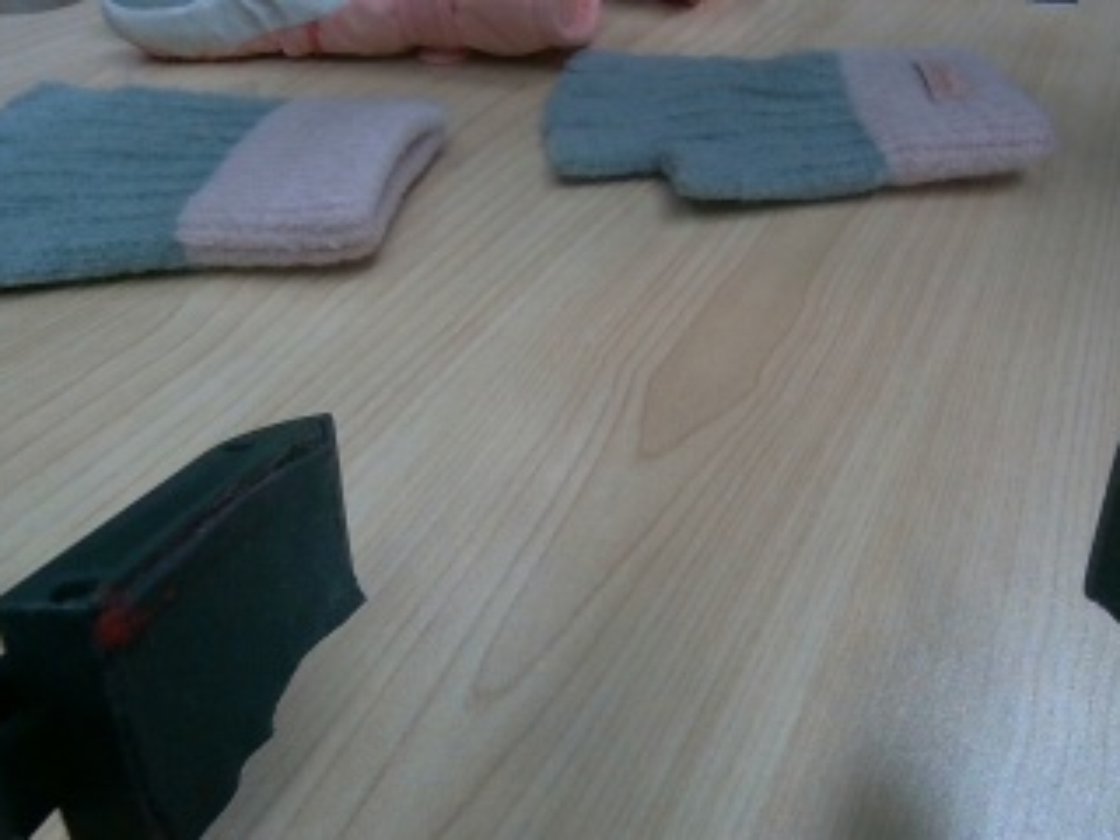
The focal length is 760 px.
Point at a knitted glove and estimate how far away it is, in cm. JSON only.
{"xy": [803, 127], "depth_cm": 24.2}
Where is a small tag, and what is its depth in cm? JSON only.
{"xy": [950, 85], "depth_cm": 24.9}
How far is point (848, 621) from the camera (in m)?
0.135
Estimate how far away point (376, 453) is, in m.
0.161
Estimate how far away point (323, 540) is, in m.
0.085
